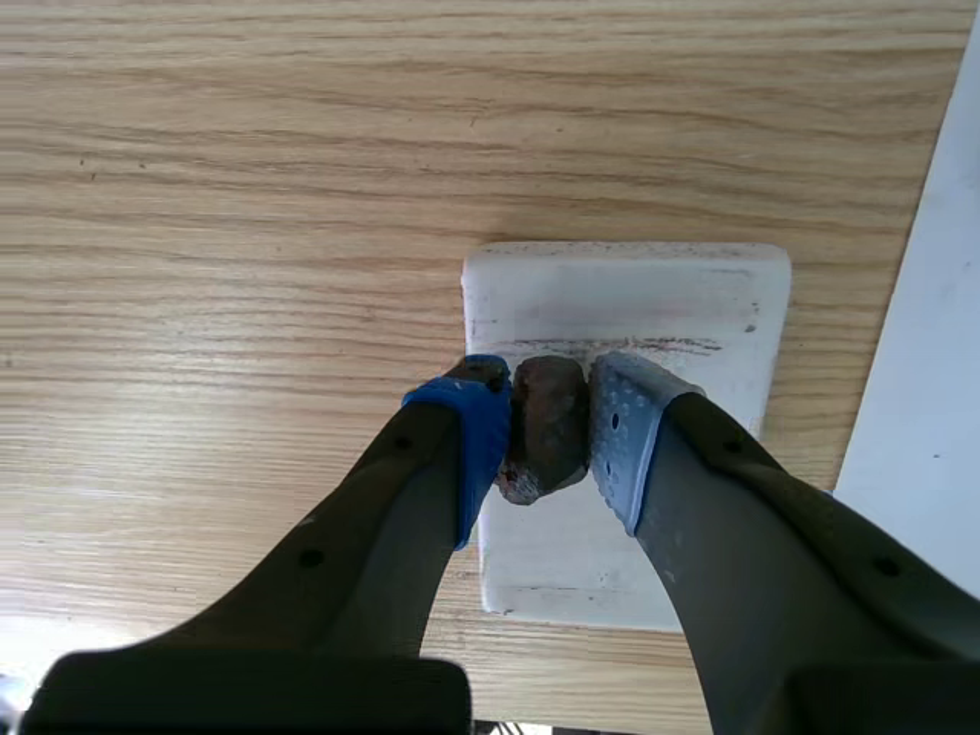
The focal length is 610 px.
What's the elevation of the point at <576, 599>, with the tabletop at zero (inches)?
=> 0.6 inches
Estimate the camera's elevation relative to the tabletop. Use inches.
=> 4.7 inches
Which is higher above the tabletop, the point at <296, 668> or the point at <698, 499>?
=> the point at <296, 668>
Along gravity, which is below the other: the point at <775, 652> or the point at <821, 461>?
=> the point at <821, 461>
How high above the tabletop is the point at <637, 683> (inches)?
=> 0.0 inches
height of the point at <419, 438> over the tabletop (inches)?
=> 1.3 inches
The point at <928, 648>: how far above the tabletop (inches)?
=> 2.8 inches
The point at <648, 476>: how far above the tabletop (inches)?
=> 0.9 inches
